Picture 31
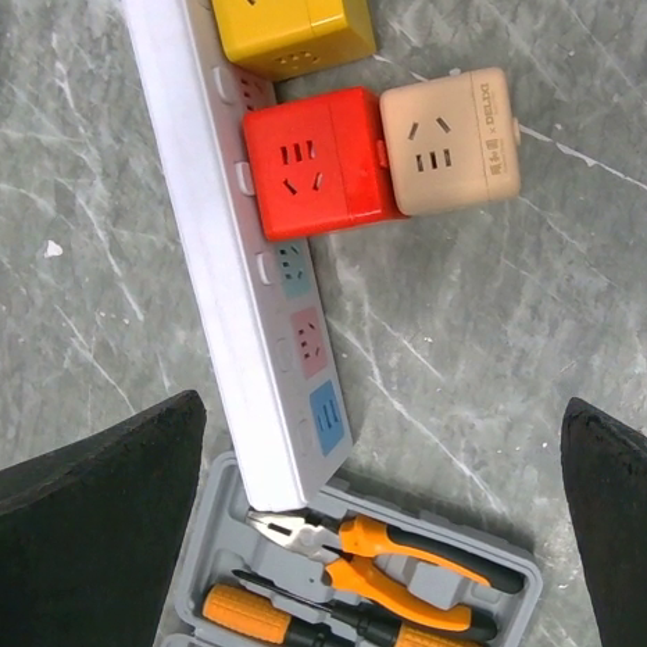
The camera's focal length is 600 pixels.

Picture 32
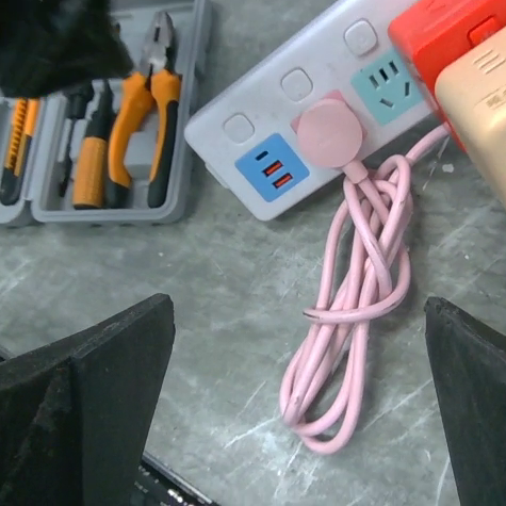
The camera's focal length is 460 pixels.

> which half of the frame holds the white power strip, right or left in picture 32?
right
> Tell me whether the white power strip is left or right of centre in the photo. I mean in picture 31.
left
